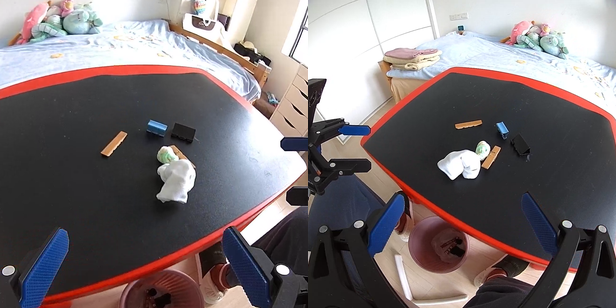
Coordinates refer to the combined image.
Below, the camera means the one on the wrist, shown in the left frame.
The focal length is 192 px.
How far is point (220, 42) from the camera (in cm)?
139.5
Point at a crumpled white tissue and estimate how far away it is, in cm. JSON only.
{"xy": [176, 182], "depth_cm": 21.9}
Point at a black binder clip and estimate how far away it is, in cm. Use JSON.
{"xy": [183, 132], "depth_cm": 32.6}
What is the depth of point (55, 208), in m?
0.216
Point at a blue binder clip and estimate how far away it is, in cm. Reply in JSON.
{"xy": [157, 127], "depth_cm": 30.9}
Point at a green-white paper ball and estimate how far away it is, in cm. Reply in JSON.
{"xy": [166, 155], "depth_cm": 27.6}
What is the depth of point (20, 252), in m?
0.174
